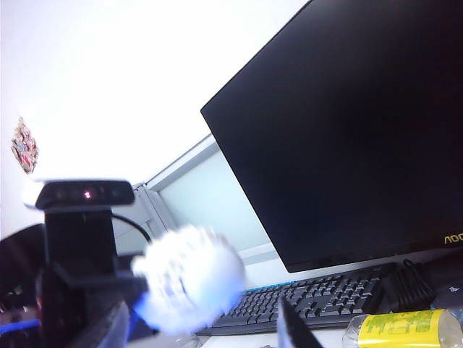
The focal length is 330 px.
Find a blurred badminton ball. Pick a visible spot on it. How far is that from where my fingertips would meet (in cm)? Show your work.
Where the fingertips would meet: at (204, 301), depth: about 9.6 cm
Blurred badminton ball: at (189, 278), depth: about 16.9 cm
Ahead = object depth - fingertip depth = 16.9 - 9.6 = 7.3 cm
Right of the fingertips: about -1.5 cm
Down from the fingertips: about 1.7 cm
Distance = sqrt(ahead^2 + right^2 + down^2) = sqrt(7.3^2 + (-1.5)^2 + 1.7^2) = 7.6 cm
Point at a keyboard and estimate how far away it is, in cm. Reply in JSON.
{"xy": [318, 300], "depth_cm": 54.0}
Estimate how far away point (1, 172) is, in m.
2.01
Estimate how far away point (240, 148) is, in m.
0.54
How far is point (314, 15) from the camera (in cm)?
39.0
